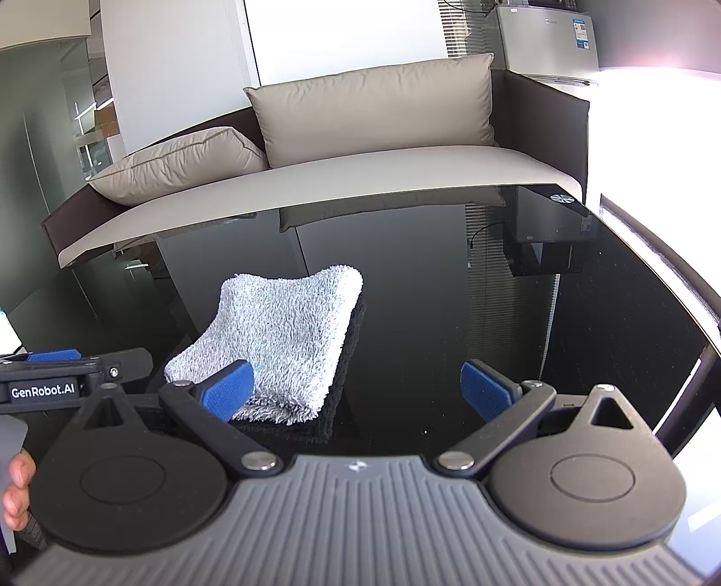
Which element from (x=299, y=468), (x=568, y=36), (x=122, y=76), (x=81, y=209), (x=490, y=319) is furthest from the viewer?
(x=122, y=76)

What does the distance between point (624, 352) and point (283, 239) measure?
0.426 metres

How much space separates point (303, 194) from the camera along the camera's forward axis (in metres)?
0.797

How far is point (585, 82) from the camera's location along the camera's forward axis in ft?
3.463

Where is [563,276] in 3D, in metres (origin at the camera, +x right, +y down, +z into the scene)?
(0.192, -0.008, 0.271)

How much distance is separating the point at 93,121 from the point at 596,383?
169.16 inches

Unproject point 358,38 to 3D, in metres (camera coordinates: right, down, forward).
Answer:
(-0.002, -1.155, 1.254)

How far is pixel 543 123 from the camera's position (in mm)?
828

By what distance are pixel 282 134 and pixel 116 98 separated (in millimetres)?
1422

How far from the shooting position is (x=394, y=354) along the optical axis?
232mm

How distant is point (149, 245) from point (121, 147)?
3342 millimetres

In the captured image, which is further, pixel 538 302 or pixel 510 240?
pixel 510 240

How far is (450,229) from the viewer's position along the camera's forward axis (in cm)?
39.3

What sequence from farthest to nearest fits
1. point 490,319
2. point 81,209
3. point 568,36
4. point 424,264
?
point 81,209
point 568,36
point 424,264
point 490,319

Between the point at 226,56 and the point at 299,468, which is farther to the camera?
the point at 226,56

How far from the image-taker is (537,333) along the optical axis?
0.219m

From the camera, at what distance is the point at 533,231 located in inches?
13.96

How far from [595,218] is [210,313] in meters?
0.492

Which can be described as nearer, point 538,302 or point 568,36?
point 538,302

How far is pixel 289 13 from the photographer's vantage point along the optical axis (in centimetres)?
121.4

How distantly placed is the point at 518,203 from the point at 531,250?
15.0 centimetres

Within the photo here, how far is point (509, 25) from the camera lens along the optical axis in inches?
39.75

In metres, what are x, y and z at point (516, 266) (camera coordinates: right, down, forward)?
(0.153, -0.018, 0.298)
